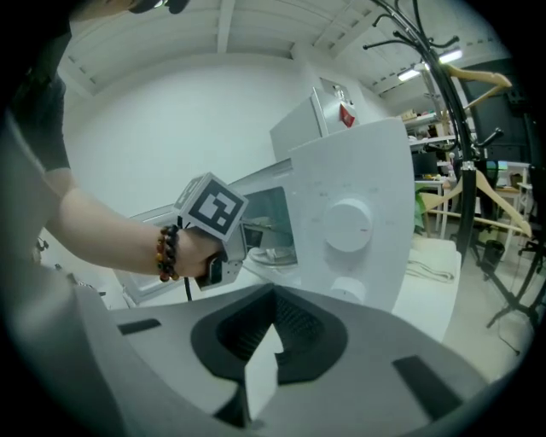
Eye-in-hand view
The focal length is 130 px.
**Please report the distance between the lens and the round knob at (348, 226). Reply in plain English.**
The distance from the camera to the round knob at (348, 226) is 8.3 cm.

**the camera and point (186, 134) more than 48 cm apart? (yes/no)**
yes

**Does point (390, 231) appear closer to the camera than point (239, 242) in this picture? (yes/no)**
yes

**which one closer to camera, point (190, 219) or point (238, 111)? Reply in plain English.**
Between point (190, 219) and point (238, 111), the one more in the foreground is point (190, 219).

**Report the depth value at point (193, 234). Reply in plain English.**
Seen from the camera, point (193, 234) lies at a depth of 15.0 cm.

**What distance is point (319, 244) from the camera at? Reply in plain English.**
Point (319, 244) sits 12.3 cm from the camera.

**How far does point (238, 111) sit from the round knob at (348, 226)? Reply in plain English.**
Measured in 3D, the distance from the round knob at (348, 226) to point (238, 111) is 127.9 cm.

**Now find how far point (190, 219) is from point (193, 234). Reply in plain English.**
Measured point to point, point (193, 234) and point (190, 219) are 3.1 cm apart.

